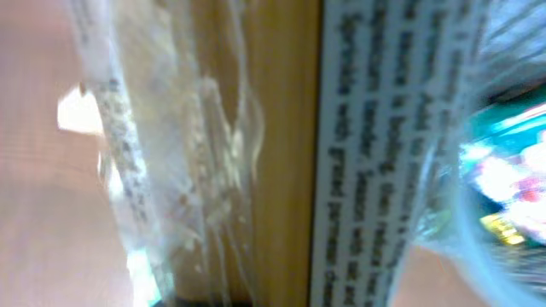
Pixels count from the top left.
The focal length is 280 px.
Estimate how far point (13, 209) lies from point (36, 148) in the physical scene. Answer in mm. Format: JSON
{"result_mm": 93}
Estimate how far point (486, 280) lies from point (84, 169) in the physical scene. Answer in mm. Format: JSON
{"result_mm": 495}
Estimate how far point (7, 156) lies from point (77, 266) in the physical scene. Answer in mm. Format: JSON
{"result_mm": 202}
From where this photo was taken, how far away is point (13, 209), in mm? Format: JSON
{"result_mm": 401}
